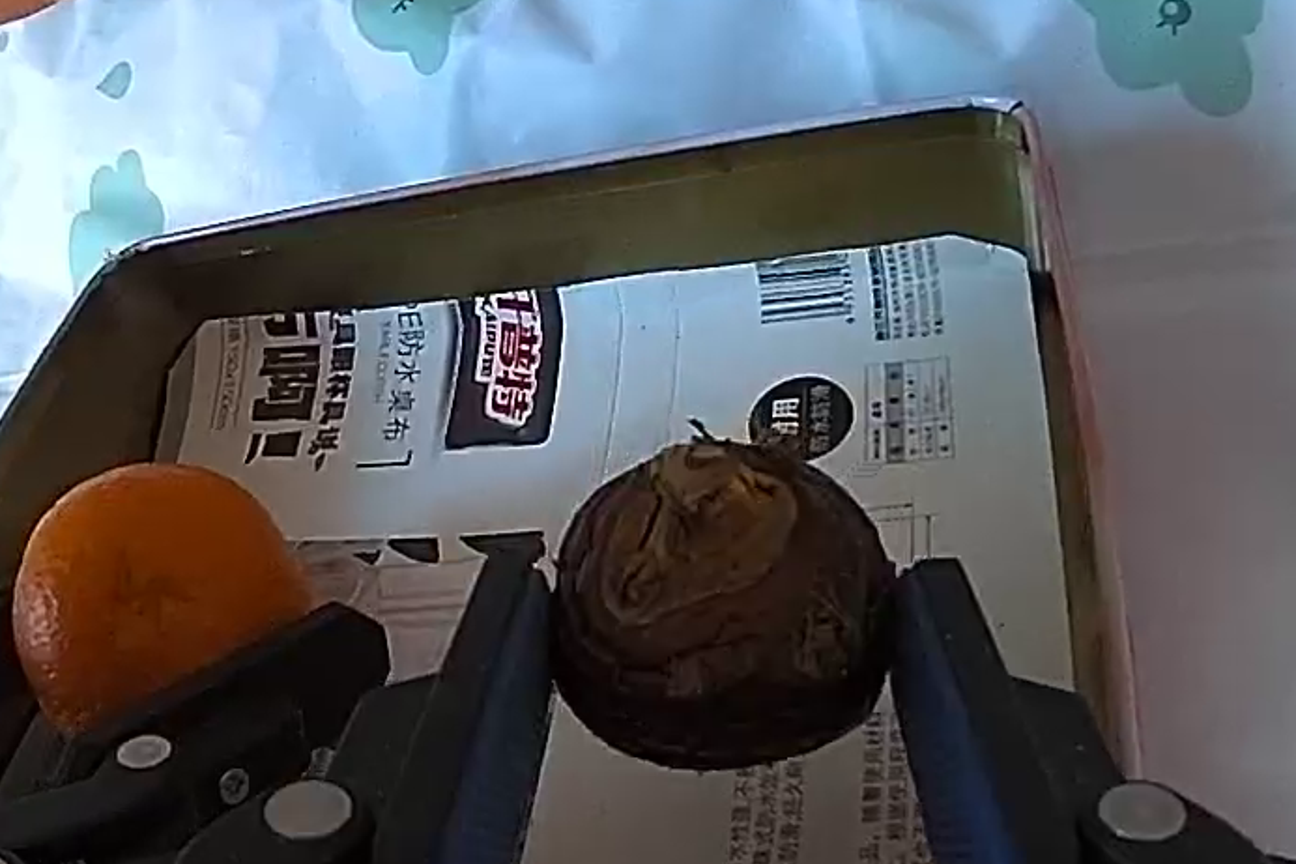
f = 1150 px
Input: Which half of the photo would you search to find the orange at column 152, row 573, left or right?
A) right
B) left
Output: B)
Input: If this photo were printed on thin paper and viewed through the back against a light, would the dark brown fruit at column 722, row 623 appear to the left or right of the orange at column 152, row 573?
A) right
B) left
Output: B)
